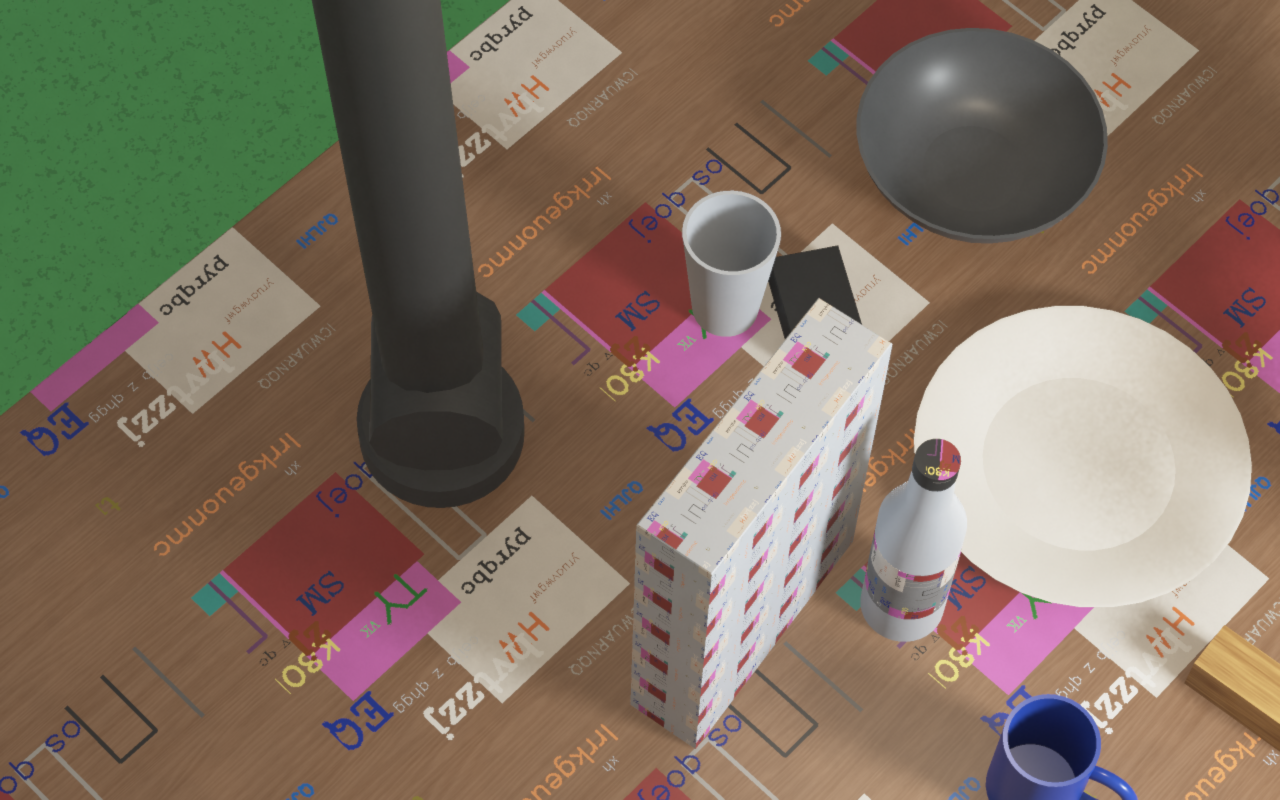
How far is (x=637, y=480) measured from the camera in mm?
2014

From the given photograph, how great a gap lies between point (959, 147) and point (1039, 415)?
0.787 feet

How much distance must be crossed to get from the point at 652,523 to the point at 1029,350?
49.2 centimetres

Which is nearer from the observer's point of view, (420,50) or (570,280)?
(420,50)

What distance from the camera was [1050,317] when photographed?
2061 millimetres

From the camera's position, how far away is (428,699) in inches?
76.05

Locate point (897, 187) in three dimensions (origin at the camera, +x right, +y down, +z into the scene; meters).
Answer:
(0.198, -0.163, 2.116)

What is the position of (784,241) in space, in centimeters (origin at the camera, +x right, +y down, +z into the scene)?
(11.1, -12.2, 211.0)

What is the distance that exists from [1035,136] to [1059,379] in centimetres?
21.3

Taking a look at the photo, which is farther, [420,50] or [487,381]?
[487,381]

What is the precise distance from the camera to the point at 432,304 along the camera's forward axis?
178.7cm

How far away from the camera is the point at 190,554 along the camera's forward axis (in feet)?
6.498

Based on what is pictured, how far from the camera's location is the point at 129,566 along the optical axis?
77.78 inches

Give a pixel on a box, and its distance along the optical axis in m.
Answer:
(754, 522), 1.674 m

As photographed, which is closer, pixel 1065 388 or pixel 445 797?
pixel 445 797

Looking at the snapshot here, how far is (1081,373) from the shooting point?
2.055 metres

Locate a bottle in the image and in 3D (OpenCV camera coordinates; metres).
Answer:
[916,547], at (0.184, 0.098, 1.827)

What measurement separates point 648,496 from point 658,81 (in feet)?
1.195

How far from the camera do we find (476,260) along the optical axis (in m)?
2.098
